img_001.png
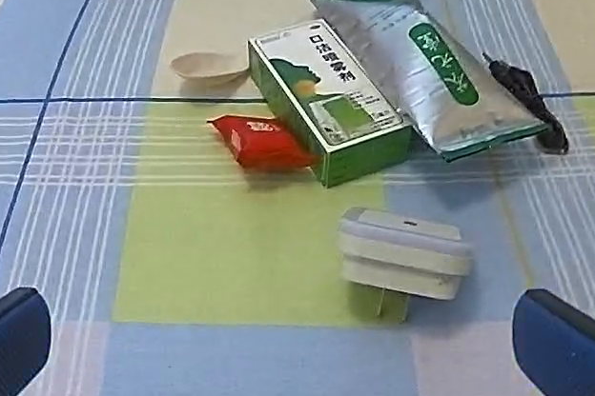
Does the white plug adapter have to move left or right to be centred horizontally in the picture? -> left
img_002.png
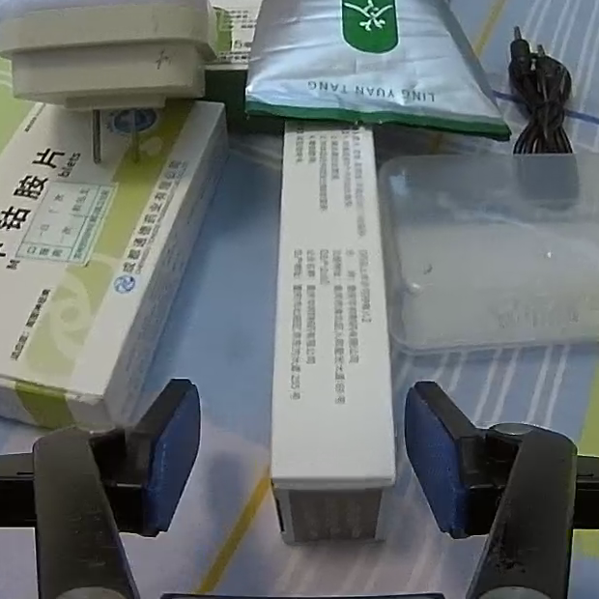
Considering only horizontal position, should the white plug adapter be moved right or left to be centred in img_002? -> right
